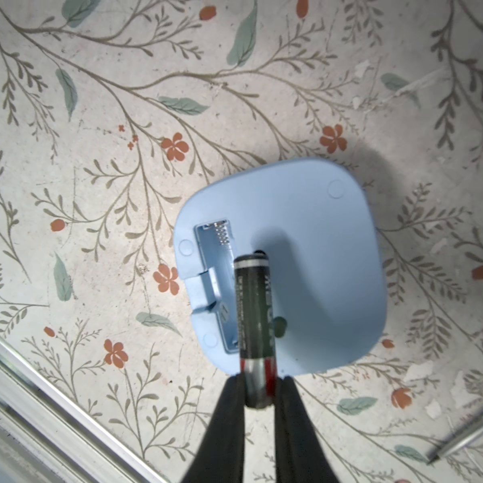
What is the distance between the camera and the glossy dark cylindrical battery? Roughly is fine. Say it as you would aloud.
Nine centimetres.
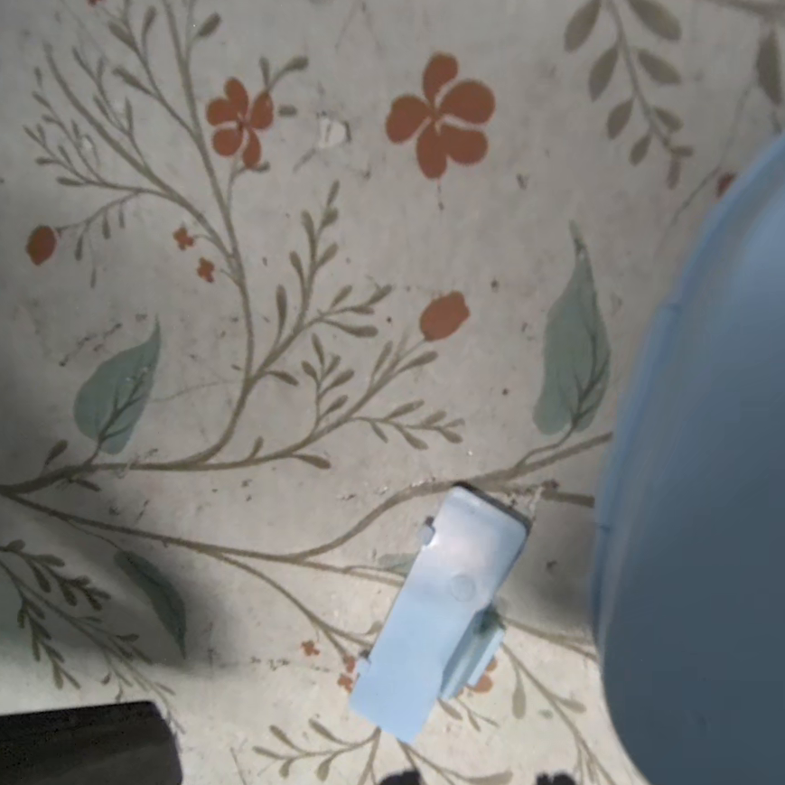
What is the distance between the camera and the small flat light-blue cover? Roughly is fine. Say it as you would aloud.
Thirteen centimetres.
